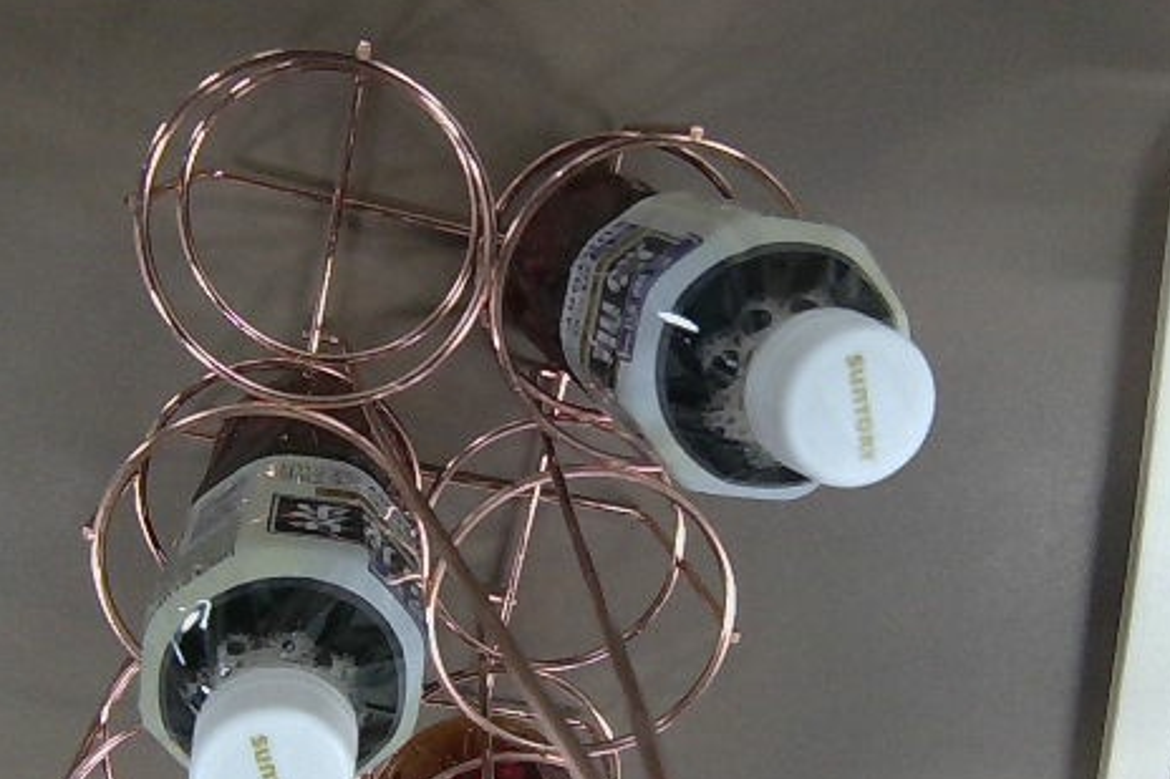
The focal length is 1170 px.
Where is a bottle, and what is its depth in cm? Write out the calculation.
Location: (745, 334)
Edges: (683, 485), (754, 212)
Apparent size = sqrt((754 - 683)^2 + (485 - 212)^2) = 282 px
Real size ≈ 6.0 cm
Distance = focal length * real size / apparent size = 1170 * 6.0 / 282 = 24.9 cm
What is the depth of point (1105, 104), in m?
0.402
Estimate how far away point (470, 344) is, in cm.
41.2
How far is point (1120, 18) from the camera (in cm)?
39.4
